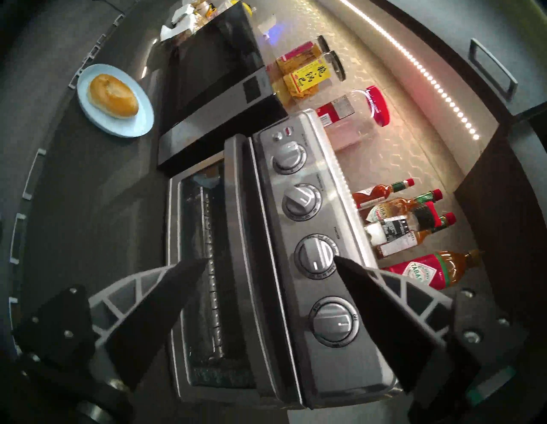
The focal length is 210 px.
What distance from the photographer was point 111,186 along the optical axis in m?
0.335

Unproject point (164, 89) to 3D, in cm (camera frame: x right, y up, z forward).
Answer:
(-30.7, 33.9, 55.6)

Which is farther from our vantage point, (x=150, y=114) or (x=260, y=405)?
(x=150, y=114)

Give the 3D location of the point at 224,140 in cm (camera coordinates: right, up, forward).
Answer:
(-9.0, 12.8, 39.6)

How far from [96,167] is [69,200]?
8.2 cm

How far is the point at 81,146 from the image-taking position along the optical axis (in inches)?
11.89

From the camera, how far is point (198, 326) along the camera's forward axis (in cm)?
29.5

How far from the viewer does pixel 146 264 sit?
1.136 feet

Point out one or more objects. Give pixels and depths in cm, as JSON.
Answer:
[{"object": "bar handle", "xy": [237, 237], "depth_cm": 22.6}]

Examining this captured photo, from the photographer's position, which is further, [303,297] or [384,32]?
[384,32]

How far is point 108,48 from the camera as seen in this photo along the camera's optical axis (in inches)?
15.69

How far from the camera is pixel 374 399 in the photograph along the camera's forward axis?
0.550 ft

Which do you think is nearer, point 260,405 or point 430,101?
point 260,405

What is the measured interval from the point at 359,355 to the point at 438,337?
178 mm

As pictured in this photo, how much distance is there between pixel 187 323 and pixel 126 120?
0.414 metres

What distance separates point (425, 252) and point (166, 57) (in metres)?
0.977

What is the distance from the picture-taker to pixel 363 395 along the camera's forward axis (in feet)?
0.556

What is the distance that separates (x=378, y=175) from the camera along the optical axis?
1.961 feet
